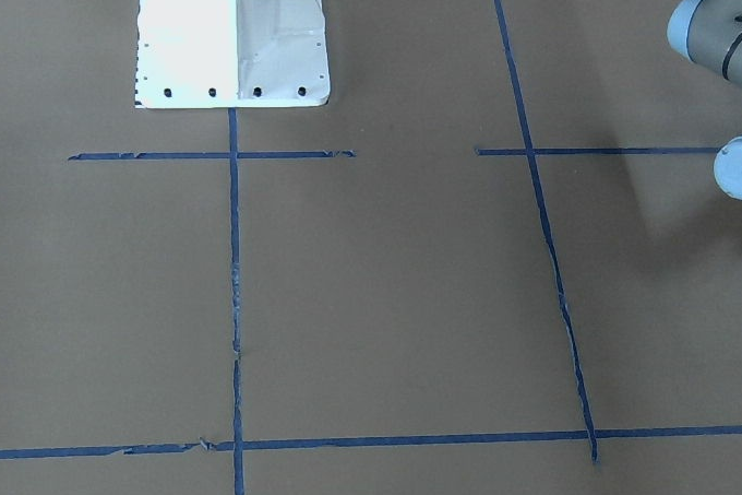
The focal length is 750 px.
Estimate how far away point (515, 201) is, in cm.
99.0
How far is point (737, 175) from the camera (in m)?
0.888
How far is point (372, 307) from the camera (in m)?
0.919
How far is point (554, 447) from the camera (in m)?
0.850
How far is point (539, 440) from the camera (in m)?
0.851
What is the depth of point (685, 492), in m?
0.840
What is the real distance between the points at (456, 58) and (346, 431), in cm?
58.9
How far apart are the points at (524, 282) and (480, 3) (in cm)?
47.7
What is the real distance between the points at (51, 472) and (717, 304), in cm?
81.9
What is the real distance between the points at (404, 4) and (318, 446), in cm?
70.0
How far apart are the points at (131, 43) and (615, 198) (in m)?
0.701
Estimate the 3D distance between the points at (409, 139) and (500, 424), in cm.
41.3
